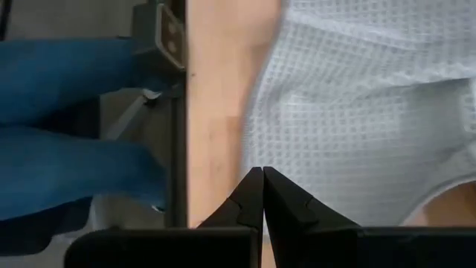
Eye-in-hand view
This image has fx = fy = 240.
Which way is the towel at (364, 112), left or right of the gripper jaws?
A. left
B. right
B. right
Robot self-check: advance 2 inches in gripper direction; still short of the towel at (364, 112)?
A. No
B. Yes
B. Yes
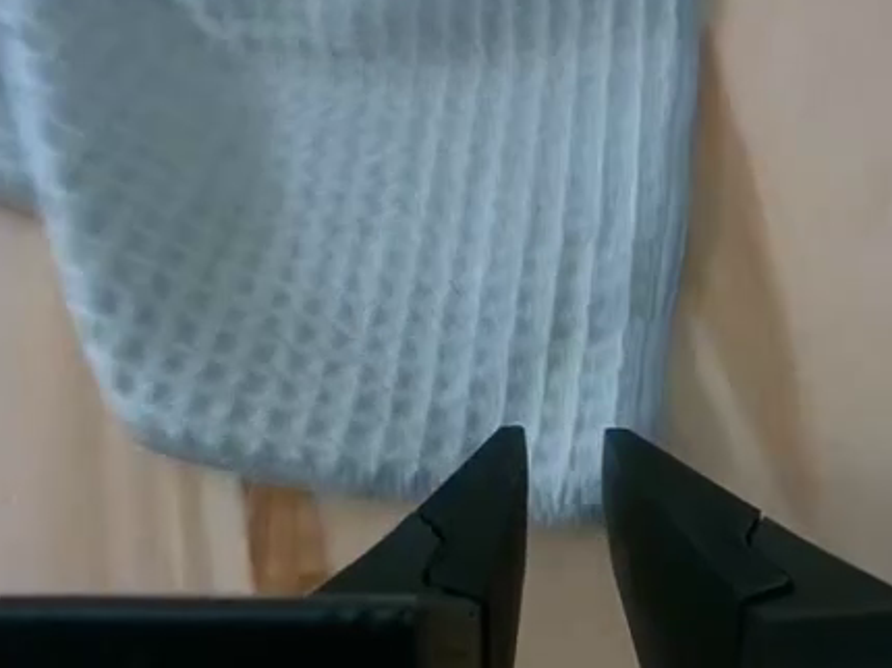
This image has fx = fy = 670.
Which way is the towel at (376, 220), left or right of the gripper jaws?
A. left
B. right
A. left
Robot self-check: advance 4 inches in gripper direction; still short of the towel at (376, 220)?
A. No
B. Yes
A. No
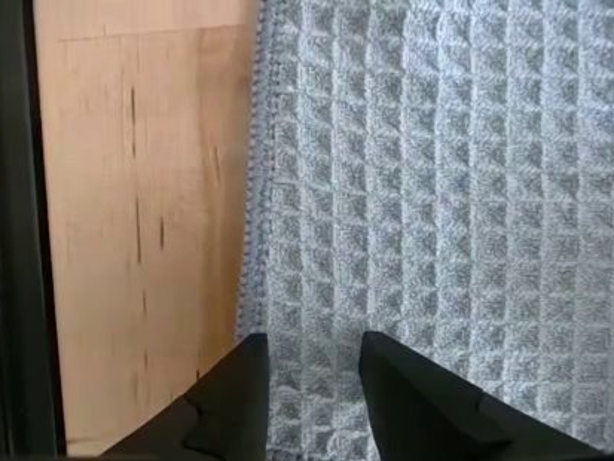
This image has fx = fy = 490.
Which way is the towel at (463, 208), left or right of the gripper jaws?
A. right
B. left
A. right
